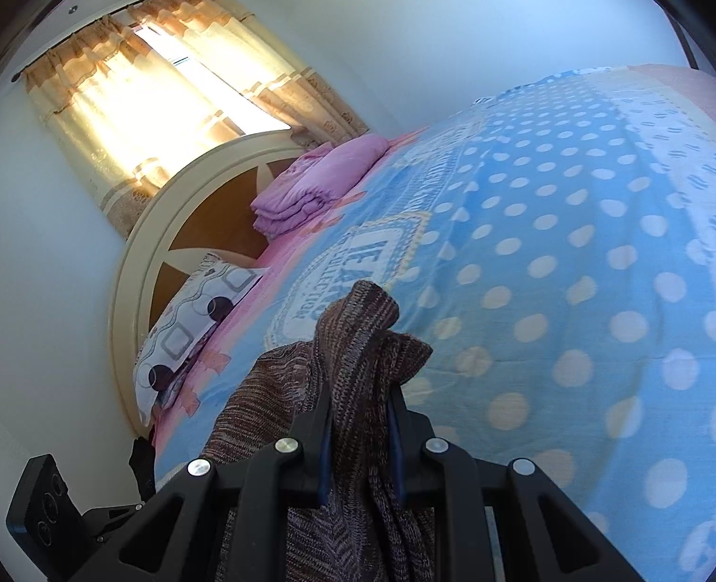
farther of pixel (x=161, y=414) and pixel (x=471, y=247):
Pixel (x=161, y=414)
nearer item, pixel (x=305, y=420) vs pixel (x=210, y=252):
Pixel (x=305, y=420)
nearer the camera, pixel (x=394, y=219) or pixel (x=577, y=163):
Pixel (x=577, y=163)
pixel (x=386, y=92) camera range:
188.7 cm
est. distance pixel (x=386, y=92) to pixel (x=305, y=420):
243.1 cm
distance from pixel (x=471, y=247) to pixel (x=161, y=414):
89.9 cm
